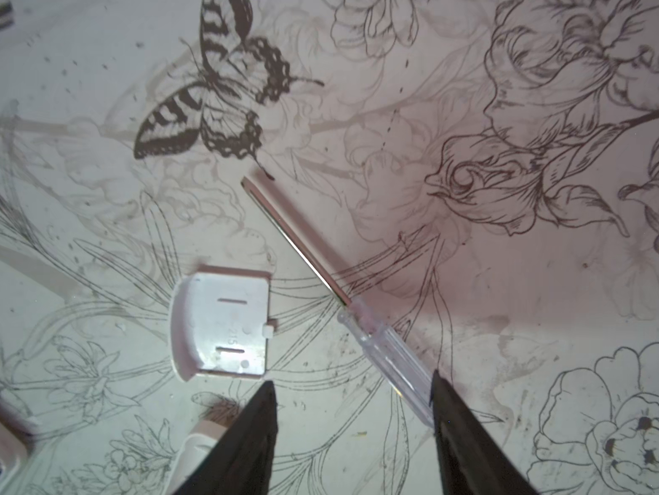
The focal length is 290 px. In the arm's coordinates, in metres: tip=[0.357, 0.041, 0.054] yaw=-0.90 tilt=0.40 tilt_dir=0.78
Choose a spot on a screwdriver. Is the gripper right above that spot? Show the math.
Screwdriver: at (378, 355)
Going straight down, the gripper lands at: (353, 342)
Error right in the picture ≈ 0.011 m
Error up in the picture ≈ -0.005 m
Picture right, in the arm's axes = (cos(yaw), sin(yaw)) = (cos(-0.90), sin(-0.90)) = (0.622, -0.783)
Picture up, in the arm's axes = (-sin(yaw), cos(yaw)) = (0.783, 0.622)
Move = error right × picture right + error up × picture up = 0.011 × (0.622, -0.783) + (-0.005) × (0.783, 0.622) = (0.003, -0.012) m
Target = tip + move = (0.357, 0.041) + (0.003, -0.012) = (0.360, 0.029) m
Length of the move = √(0.003² + (-0.012)²) = 0.012 m
Lined up (within 0.02 m)? 0.012 < 0.02, so yes
